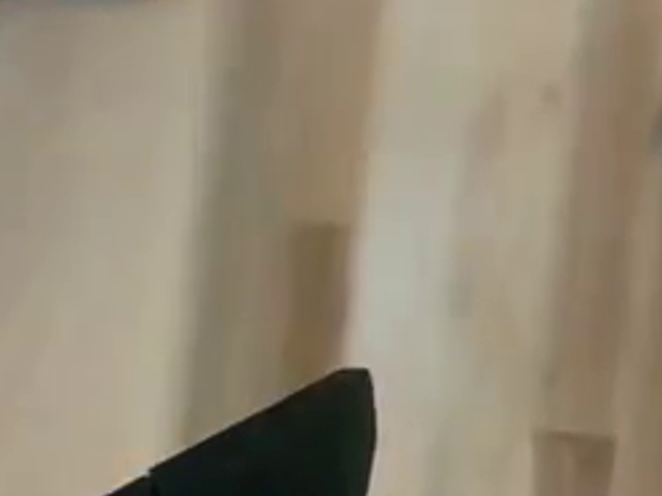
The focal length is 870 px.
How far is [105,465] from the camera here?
0.429 meters

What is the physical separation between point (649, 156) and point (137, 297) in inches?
9.75

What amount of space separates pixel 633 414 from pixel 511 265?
0.093 m

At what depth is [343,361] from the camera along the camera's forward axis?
0.414 metres

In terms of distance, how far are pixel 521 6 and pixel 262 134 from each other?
136mm

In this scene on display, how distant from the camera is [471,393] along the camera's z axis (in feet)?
1.324

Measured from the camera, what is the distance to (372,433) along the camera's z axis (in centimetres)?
11.3

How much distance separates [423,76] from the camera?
0.410 m

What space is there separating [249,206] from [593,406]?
18.7cm

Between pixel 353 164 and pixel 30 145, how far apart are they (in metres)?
0.146

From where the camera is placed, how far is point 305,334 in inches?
16.40

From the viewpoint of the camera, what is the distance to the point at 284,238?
0.419 meters

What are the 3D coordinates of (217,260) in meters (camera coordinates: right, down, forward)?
(-0.049, 0.006, 0.424)

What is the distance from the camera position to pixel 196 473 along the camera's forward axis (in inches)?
3.25

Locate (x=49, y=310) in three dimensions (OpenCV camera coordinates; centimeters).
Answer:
(-12.3, 2.9, 43.5)

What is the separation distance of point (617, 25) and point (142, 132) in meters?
0.228

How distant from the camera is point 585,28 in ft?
1.306

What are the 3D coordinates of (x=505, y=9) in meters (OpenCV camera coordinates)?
(0.082, -0.114, 0.404)
